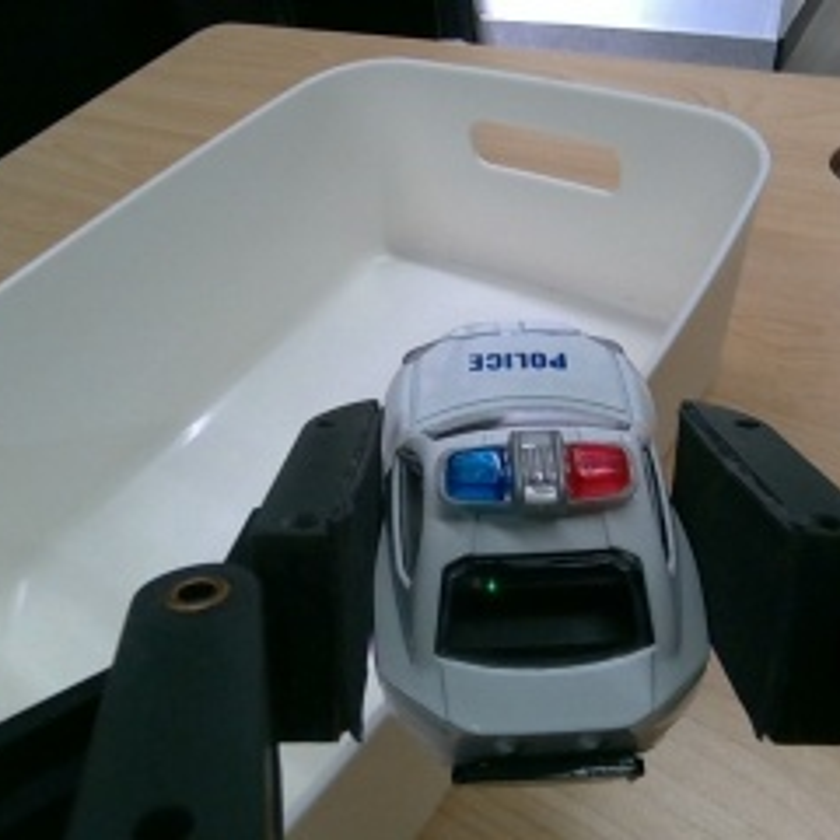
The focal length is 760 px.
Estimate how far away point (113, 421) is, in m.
0.297
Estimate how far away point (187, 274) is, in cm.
30.3
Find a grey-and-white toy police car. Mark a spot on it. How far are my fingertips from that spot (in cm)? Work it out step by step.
Where the fingertips would meet: pixel (523, 478), depth: about 11.2 cm
Grey-and-white toy police car: pixel (540, 628), depth: about 7.9 cm
Ahead = object depth - fingertip depth = 7.9 - 11.2 = -3.3 cm
Right of the fingertips: about -0.1 cm
Down from the fingertips: about 1.3 cm
Total distance = sqrt(ahead^2 + right^2 + down^2) = sqrt((-3.3)^2 + (-0.1)^2 + 1.3^2) = 3.5 cm
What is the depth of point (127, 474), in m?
0.307
